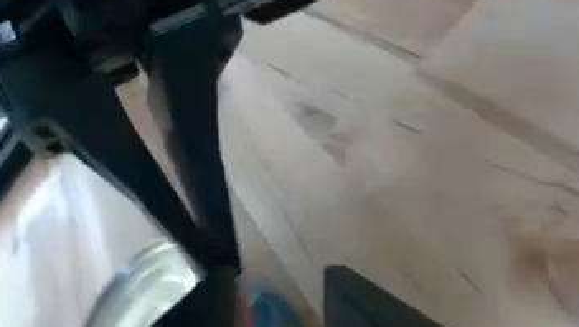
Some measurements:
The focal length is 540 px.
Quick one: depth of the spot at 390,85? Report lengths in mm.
225 mm.
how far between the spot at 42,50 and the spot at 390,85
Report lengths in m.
Best guess: 0.135 m.
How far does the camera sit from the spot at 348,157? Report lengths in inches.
I'd say 8.7 in.
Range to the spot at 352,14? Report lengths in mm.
The camera is 266 mm from the spot at 352,14.
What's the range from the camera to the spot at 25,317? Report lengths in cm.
The camera is 33.7 cm from the spot at 25,317.
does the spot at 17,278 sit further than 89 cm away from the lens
nope
